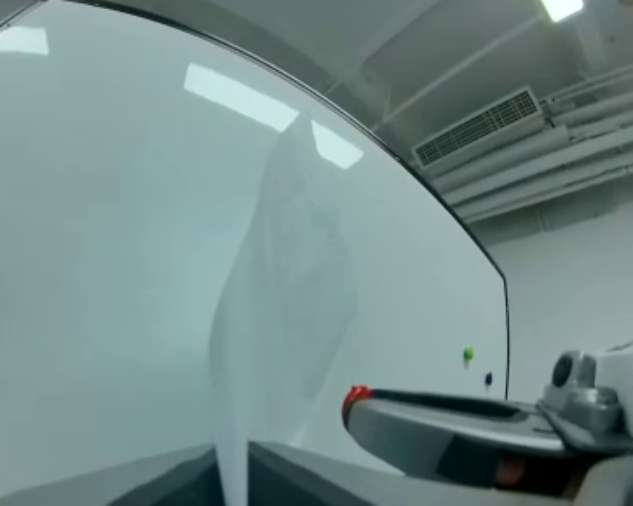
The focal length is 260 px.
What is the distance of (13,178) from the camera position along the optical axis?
0.120 meters

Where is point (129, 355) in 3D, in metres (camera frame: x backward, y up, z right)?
(-0.138, -0.066, -0.125)

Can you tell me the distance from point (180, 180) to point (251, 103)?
0.159 meters

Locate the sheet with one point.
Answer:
(276, 309)

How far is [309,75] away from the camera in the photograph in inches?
78.71

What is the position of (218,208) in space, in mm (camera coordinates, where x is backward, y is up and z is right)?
(-228, 42, -85)

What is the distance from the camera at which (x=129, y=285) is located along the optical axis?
0.510 ft

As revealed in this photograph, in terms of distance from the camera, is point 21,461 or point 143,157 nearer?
point 21,461

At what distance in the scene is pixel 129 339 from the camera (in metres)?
0.142

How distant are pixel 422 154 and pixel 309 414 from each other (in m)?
2.057

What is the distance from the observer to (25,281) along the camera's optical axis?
108 mm

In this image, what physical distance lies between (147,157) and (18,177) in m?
0.110

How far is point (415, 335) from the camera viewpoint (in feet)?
1.188

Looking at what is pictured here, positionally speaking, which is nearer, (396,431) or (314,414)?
(396,431)

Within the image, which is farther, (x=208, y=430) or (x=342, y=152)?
(x=342, y=152)

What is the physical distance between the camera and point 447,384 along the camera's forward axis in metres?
0.392

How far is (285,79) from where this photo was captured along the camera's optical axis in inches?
14.86

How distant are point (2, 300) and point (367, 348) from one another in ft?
1.110
